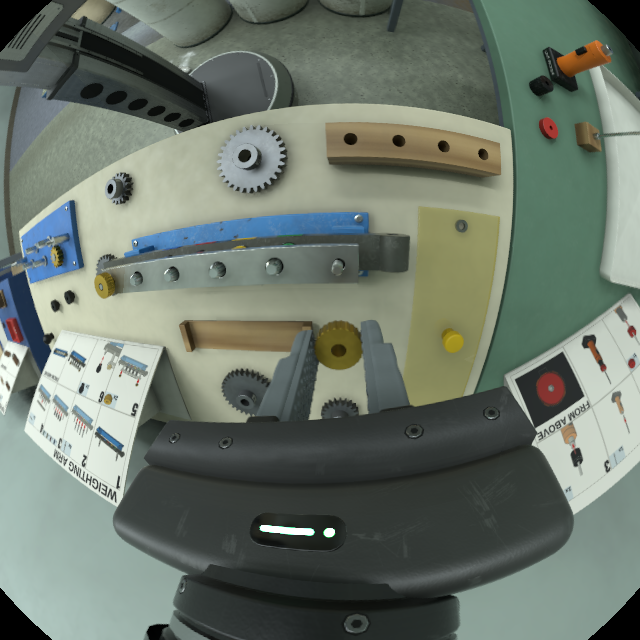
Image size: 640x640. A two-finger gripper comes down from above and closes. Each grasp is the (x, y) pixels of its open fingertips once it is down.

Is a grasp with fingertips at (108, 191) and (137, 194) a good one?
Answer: Yes

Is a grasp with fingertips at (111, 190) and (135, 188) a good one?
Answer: Yes

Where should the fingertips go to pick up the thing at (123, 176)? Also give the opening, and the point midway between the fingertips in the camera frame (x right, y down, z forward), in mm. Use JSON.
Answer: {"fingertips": [[120, 211], [125, 166]], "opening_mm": 74, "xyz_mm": [-315, -208, 273]}

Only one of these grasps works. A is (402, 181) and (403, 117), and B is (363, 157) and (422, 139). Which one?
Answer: A

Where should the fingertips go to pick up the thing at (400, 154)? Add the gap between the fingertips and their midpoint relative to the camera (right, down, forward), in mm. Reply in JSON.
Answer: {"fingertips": [[409, 117], [425, 184]], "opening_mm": 86, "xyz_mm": [113, -195, 227]}

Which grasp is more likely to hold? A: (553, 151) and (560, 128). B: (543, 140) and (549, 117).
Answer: B

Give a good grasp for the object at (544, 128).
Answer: [[538, 111], [553, 146]]

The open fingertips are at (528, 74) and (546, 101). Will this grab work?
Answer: Yes

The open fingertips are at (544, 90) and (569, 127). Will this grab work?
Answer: No

